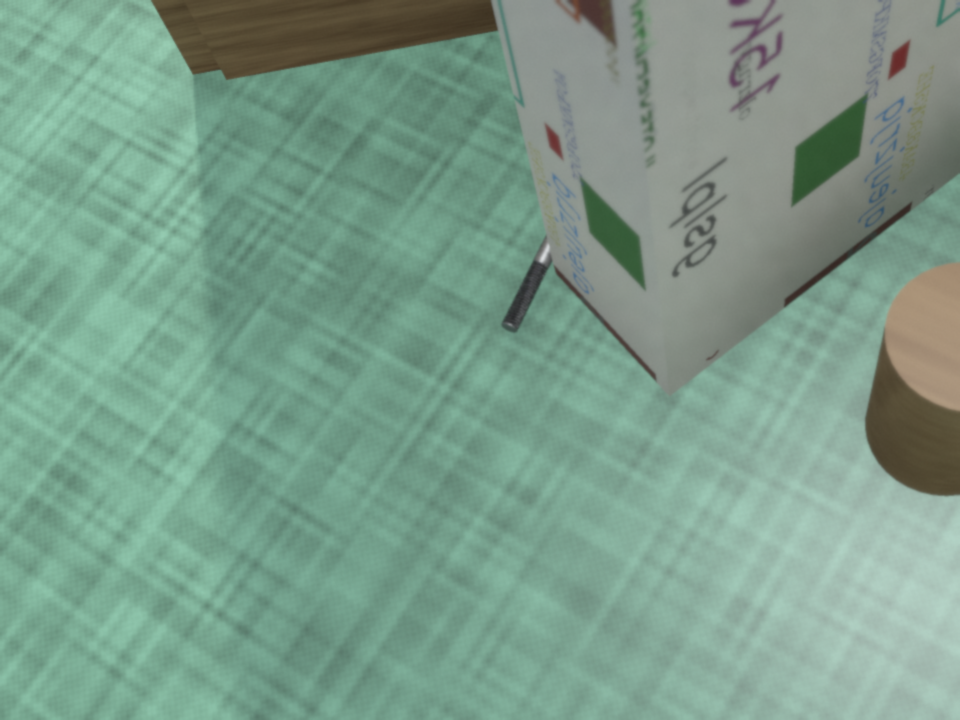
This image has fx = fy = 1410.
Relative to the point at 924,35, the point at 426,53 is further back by 99 mm.
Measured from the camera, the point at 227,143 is 340 mm away.
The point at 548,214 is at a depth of 282 mm.
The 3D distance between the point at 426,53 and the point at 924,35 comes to 135 mm.
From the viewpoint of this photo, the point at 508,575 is 283 mm away.
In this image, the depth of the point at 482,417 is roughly 298 mm.
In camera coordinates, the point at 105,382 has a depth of 317 mm.
